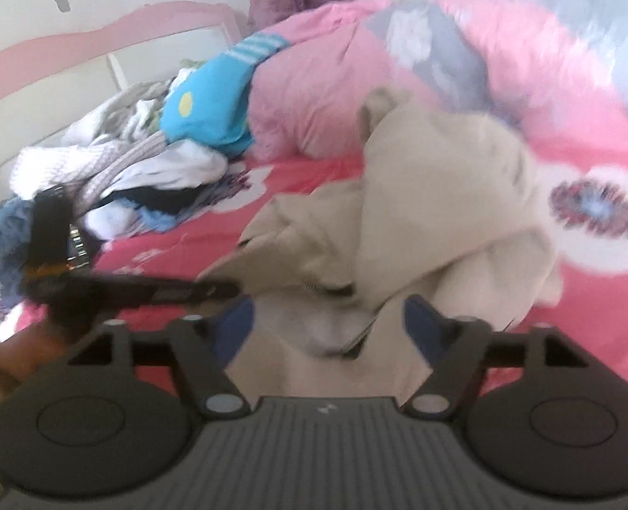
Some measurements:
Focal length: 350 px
How far does the point at (238, 38) lie from the point of view of this shot in cm?
Somewhere near 149.7 cm.
does the camera sit more than 90 cm from the point at (62, 160)
Return a boolean.
false
closer one? the point at (253, 200) / the point at (546, 35)
Going with the point at (546, 35).
I want to know how far the point at (295, 132) is from the point at (62, 160). Answer in cm.
Around 48.7 cm.
Estimate the true distance between the point at (253, 200) and the point at (238, 38). Answer in cm.
Close to 138.6 cm.
Give the depth of the point at (537, 48) relative to the camera. Answer in cm.
35.3 cm.
